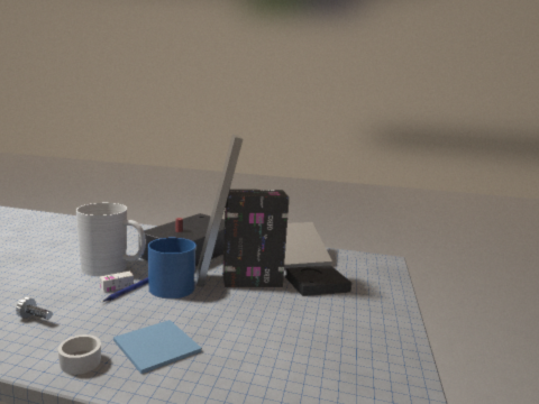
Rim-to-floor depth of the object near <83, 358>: 2 cm
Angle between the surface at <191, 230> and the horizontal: 0 degrees
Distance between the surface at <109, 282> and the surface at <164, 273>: 10 cm
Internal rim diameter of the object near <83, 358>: 4 cm
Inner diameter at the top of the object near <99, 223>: 8 cm
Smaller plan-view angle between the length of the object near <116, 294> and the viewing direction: 27 degrees
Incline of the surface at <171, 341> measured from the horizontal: 0 degrees
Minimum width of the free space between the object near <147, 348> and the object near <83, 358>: 3 cm
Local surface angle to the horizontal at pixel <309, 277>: 4 degrees
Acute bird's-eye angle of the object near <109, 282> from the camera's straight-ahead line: 52 degrees
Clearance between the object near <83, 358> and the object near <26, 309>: 8 cm
